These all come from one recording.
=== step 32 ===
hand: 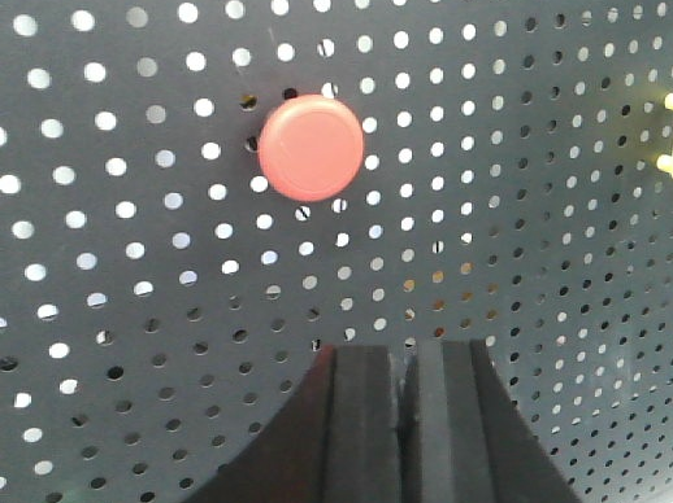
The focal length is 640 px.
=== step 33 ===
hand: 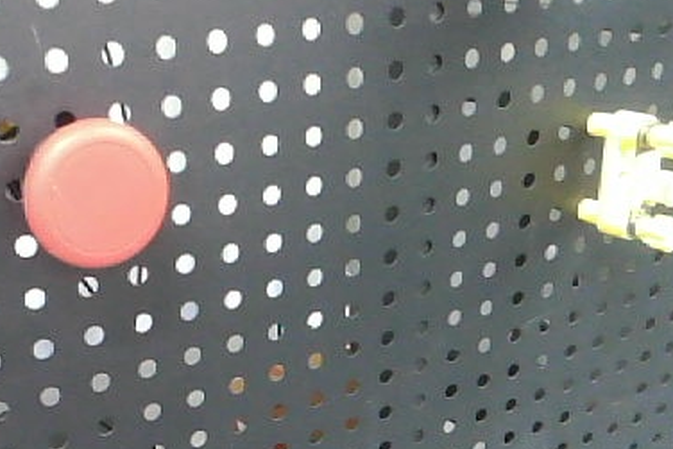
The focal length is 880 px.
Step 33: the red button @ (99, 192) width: 4 cm
